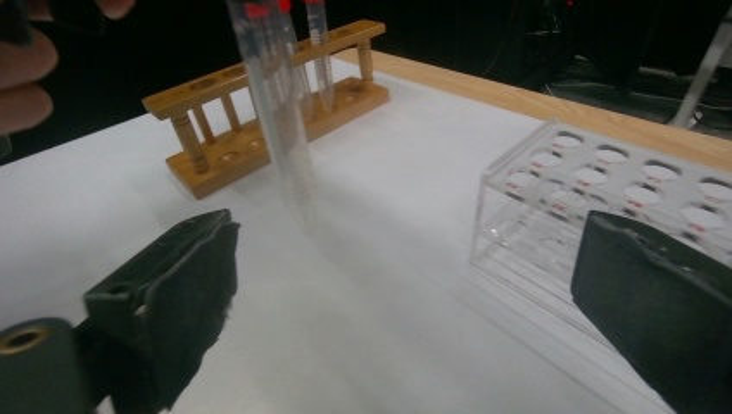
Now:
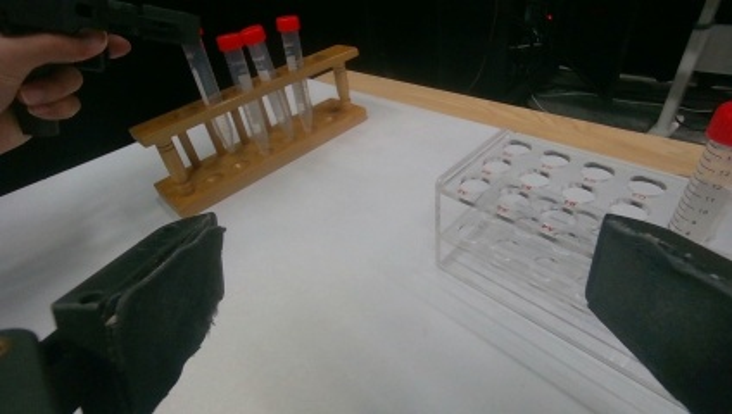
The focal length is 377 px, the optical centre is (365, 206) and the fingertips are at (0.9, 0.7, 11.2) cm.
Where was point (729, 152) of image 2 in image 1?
out of view
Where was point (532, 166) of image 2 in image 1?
[586, 161]
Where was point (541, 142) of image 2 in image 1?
[590, 134]
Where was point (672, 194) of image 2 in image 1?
out of view
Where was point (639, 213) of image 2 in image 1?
[713, 218]
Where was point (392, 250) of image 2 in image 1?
[422, 243]
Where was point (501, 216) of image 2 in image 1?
[556, 214]
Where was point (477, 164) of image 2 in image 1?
[524, 156]
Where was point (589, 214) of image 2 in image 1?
[652, 217]
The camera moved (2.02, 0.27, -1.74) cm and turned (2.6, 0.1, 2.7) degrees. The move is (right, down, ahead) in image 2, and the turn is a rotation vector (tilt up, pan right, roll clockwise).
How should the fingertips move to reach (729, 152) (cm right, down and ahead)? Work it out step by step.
Match in image 1: out of view, so can't triangulate
Estimated depth ≈ 13.8 cm
Right of the camera ≈ 13.5 cm
Down from the camera ≈ -2.0 cm
From the fingertips = (right, down, depth) − fingertips = (13.5, -2.0, 13.8) − (0.9, 0.7, 11.2) = (12.6, -2.7, 2.6) cm
Between the fingers? no
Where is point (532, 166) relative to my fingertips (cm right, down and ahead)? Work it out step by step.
Match in image 1: (586, 161)
Lens distortion: small
Corrected for the turn = (586, 161) rotated by (-2.6, -0.1, -2.7) degrees = (582, 168)
Parallax in x = 582 − 532 = 50 px
Pixels from centre = 582 − 365 = 217 px
Depth = (focal length × move right − pixels from centre × move ahead) ÷ parallax = (377 × 2.02 − 217 × (-1.74)) ÷ 50 = (761.54 − (-377.58)) ÷ 50 = 1139.12 ÷ 50 = 22.8 cm
Right of the camera = (x − centre x) × depth ÷ focal length = (532 − 365) × 22.8 ÷ 377 = 10.1 cm
Down from the camera = (y − centre y) × depth ÷ focal length = (166 − 206) × 22.8 ÷ 377 = -2.4 cm
From the fingertips = (right, down, depth) − fingertips = (10.1, -2.4, 22.8) − (0.9, 0.7, 11.2) = (9.2, -3.1, 11.6) cm
Between the fingers? no
